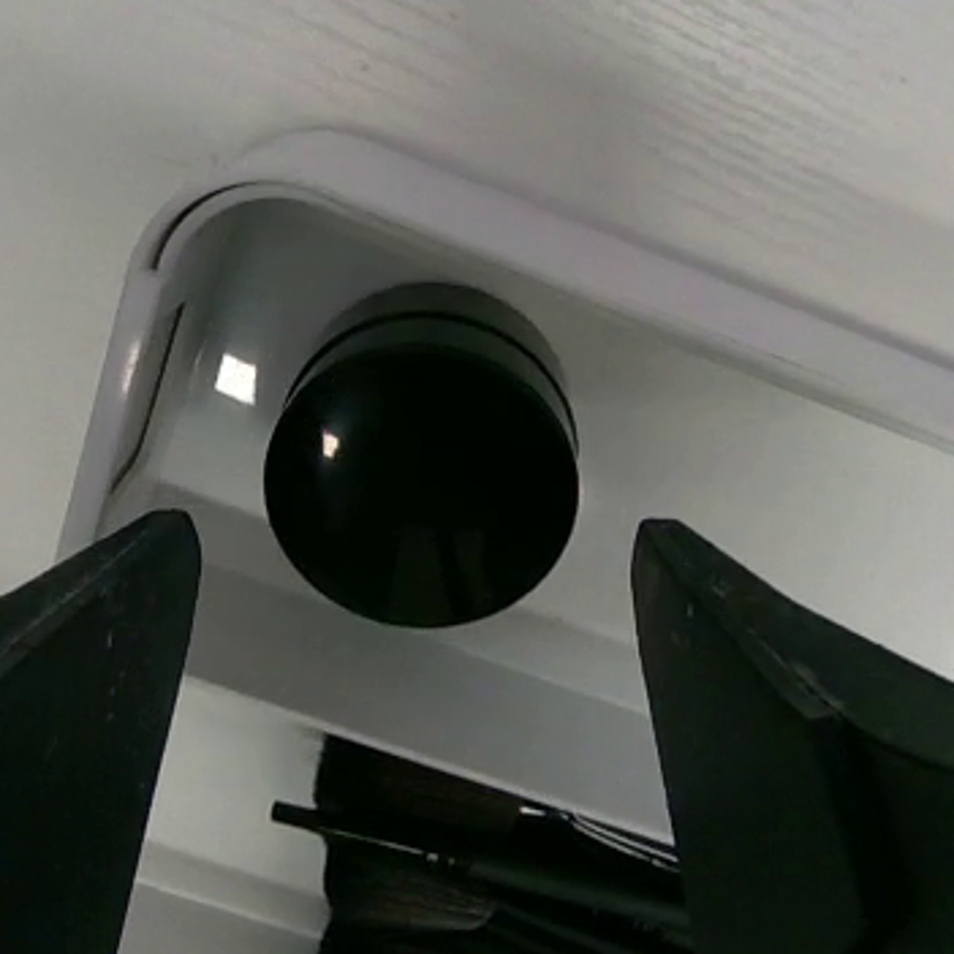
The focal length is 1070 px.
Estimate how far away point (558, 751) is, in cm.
18.1
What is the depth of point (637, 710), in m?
0.192
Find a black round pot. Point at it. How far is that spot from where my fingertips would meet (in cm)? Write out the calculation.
Where the fingertips would meet: at (415, 535), depth ≈ 14.9 cm
Black round pot: at (425, 444), depth ≈ 14.7 cm
Forward = object depth − fingertip depth = 14.7 − 14.9 = -0.2 cm
Right of the fingertips ≈ 0.1 cm
Down from the fingertips ≈ -1.3 cm
Total distance = √(forward² + right² + down²) = √((-0.2)² + 0.1² + (-1.3)²) = 1.3 cm
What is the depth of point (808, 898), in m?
0.077
